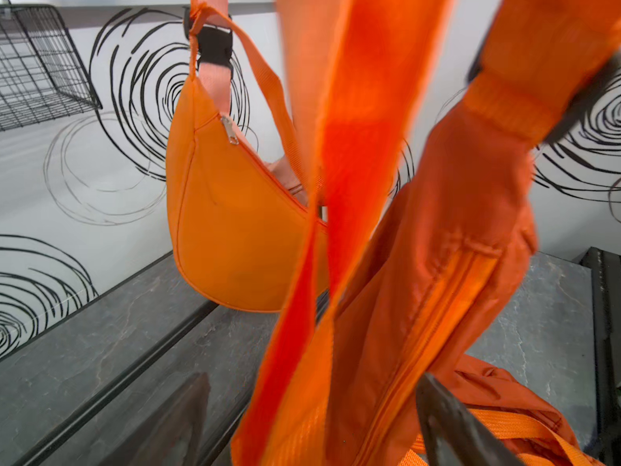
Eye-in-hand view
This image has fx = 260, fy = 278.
1. find the forward offset of the black slider buckle located at column 216, row 40 from the fingertips along the approach axis
[cm] Return JSON.
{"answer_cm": 27.8}
2. Which way should the end effector shift to line up with the black slider buckle located at column 216, row 40, left or right? Return JSON.
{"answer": "left"}
3. Is the black slider buckle located at column 216, row 40 higher or lower than the gripper's aim point in the wrist camera, and by what distance in cm? Return JSON. Positive means up.
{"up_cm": 13.2}
